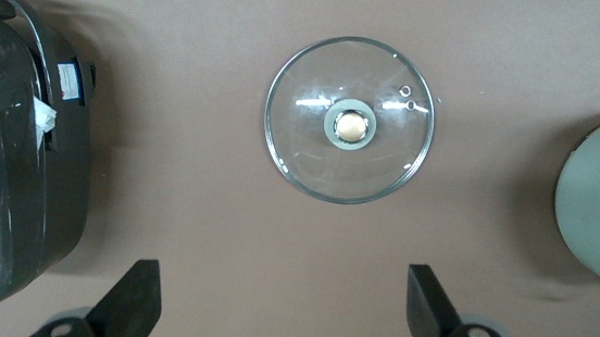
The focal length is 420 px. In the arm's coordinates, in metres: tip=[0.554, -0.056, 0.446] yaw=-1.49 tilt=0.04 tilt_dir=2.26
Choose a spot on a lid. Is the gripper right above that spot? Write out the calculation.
Lid: pixel (349, 111)
Going straight down, the gripper lands at: (314, 135)
Gap right in the picture: about 0.047 m
Gap up in the picture: about 0.039 m
Picture right, in the arm's axes = (cos(yaw), sin(yaw)) = (cos(-1.49), sin(-1.49)) = (0.081, -0.997)
Picture up, in the arm's axes = (-sin(yaw), cos(yaw)) = (0.997, 0.081)
Move = gap right * picture right + gap up * picture up = 0.047 * (0.081, -0.997) + 0.039 * (0.997, 0.081) = (0.043, -0.044) m
New position = tip + move = (0.554, -0.056) + (0.043, -0.044) = (0.597, -0.100) m
Distance to move = sqrt(0.043^2 + (-0.044)^2) = 0.062 m
Lined up (within 0.02 m)? 0.062 >= 0.02, so no
